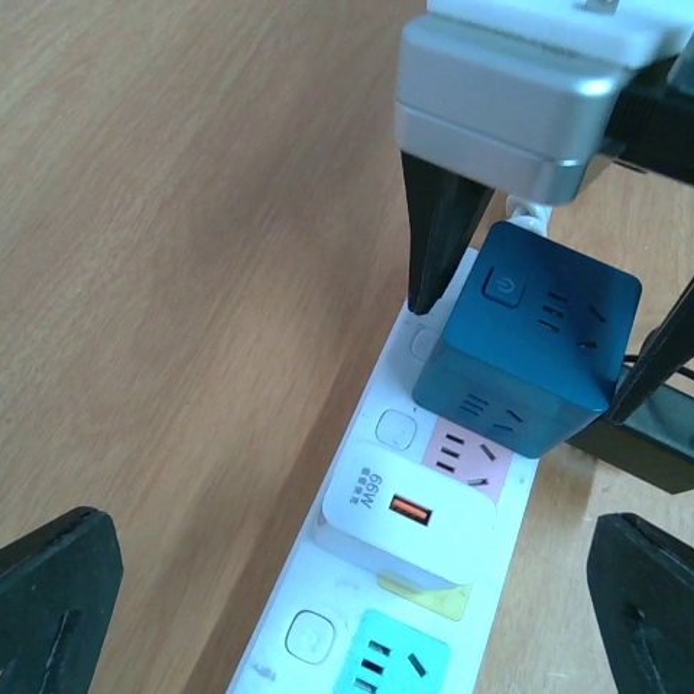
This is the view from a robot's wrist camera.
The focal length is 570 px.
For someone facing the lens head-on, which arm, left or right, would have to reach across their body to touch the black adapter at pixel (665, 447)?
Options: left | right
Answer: right
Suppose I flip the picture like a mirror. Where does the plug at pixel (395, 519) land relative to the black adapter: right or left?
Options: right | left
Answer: right
